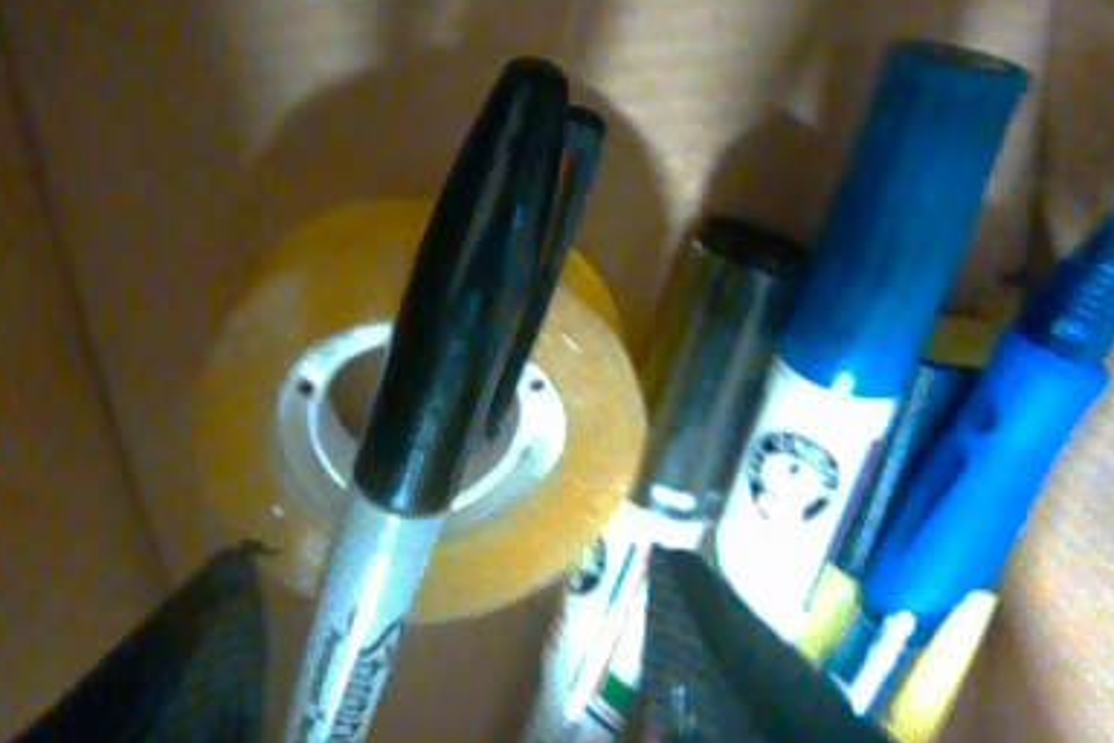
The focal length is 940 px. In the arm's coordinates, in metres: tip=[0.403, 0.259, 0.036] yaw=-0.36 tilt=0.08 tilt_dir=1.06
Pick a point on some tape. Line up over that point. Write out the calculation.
Tape: pixel (306, 329)
Spot straight below the gripper: (459, 395)
Offset right in the picture ≈ -0.018 m
Offset up in the picture ≈ 0.018 m
Picture right, in the arm's axes = (cos(yaw), sin(yaw)) = (cos(-0.36), sin(-0.36)) = (0.936, -0.352)
Picture up, in the arm's axes = (-sin(yaw), cos(yaw)) = (0.352, 0.936)
Move = offset right × picture right + offset up × picture up = -0.018 × (0.936, -0.352) + 0.018 × (0.352, 0.936) = (-0.011, 0.023) m
Target = tip + move = (0.403, 0.259) + (-0.011, 0.023) = (0.392, 0.282) m
Distance to move = √((-0.011)² + 0.023²) = 0.025 m
Already lined up (within 0.02 m)? 0.025 ≥ 0.02, so no
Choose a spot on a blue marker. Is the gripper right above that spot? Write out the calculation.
Blue marker: pixel (955, 523)
Spot straight below the gripper: (459, 395)
Offset right in the picture ≈ 0.060 m
Offset up in the picture ≈ -0.004 m
Picture right, in the arm's axes = (cos(yaw), sin(yaw)) = (cos(-0.36), sin(-0.36)) = (0.936, -0.352)
Picture up, in the arm's axes = (-sin(yaw), cos(yaw)) = (0.352, 0.936)
Move = offset right × picture right + offset up × picture up = 0.060 × (0.936, -0.352) + (-0.004) × (0.352, 0.936) = (0.055, -0.025) m
Target = tip + move = (0.403, 0.259) + (0.055, -0.025) = (0.458, 0.234) m
Distance to move = √(0.055² + (-0.025)²) = 0.060 m
Lined up (within 0.02 m)? 0.060 ≥ 0.02, so no
